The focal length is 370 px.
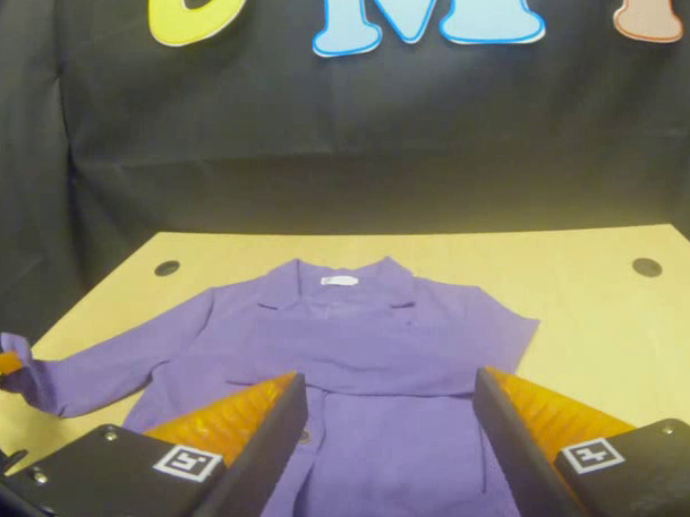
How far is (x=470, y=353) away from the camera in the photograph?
0.361 metres

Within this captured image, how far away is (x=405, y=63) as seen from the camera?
455mm

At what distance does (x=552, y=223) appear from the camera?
55.7cm

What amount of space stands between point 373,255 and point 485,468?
1.367 ft

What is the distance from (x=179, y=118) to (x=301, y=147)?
0.283 meters

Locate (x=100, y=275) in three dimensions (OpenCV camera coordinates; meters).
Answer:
(-0.832, 0.096, 1.035)

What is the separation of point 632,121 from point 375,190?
462 mm

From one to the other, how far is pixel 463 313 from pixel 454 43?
0.424 meters

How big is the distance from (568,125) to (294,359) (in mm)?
535

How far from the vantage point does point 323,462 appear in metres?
0.291

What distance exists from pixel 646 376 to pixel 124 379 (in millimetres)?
612

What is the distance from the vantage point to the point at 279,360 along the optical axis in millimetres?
394

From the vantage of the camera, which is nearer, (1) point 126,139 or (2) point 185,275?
(2) point 185,275

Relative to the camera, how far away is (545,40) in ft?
1.201

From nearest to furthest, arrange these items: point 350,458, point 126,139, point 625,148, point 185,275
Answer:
point 350,458
point 625,148
point 185,275
point 126,139

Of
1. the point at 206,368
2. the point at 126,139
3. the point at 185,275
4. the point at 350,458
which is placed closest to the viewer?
the point at 350,458

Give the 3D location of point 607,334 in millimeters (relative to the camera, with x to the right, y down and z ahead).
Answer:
(312, 118, 351)

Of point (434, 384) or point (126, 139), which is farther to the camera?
point (126, 139)

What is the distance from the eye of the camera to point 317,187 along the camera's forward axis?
0.624m

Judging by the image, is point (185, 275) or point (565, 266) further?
point (185, 275)

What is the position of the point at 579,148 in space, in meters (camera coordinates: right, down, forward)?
(0.369, -0.188, 0.462)

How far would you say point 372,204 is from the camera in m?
0.616

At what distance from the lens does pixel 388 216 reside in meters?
0.626
